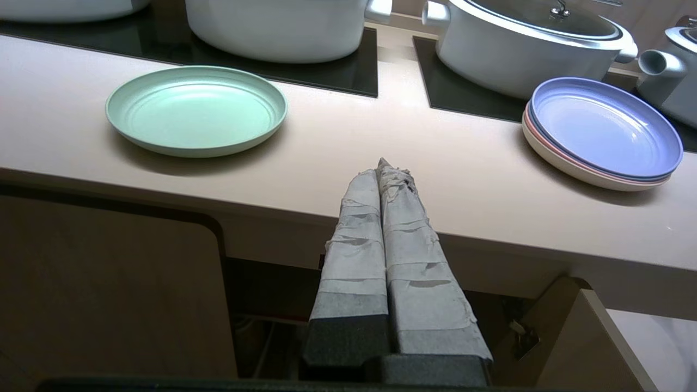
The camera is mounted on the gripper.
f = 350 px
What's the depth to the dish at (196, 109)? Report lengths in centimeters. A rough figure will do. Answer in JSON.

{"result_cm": 43}

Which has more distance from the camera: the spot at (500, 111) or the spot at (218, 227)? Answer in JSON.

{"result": "spot at (500, 111)"}

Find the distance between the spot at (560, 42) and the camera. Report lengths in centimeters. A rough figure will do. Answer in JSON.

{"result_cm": 52}

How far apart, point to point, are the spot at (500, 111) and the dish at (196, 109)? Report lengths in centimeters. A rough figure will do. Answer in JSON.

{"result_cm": 45}

